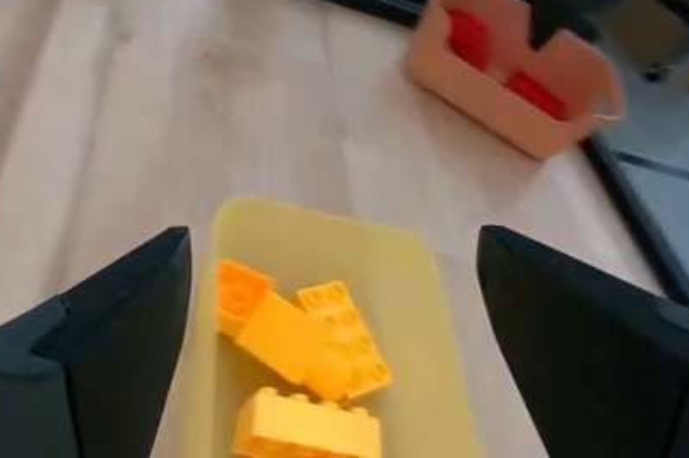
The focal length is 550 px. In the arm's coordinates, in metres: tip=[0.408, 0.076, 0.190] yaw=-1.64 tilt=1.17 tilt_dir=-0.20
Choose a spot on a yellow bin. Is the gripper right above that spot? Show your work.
Yellow bin: pixel (308, 246)
Going straight down, the gripper lands: below the image
Gap right in the image ≈ 0.054 m
Gap up in the image ≈ 0.117 m
Image right, in the arm's axes = (cos(yaw), sin(yaw)) = (cos(-1.64), sin(-1.64)) = (-0.069, -0.998)
Image up, in the arm's axes = (-sin(yaw), cos(yaw)) = (0.998, -0.069)
Move = gap right × image right + gap up × image up = 0.054 × (-0.069, -0.998) + 0.117 × (0.998, -0.069) = (0.113, -0.062) m
New position = tip + move = (0.408, 0.076) + (0.113, -0.062) = (0.521, 0.014) m
Length of the move = √(0.113² + (-0.062)²) = 0.129 m
Lined up (within 0.02 m)? 0.129 ≥ 0.02, so no
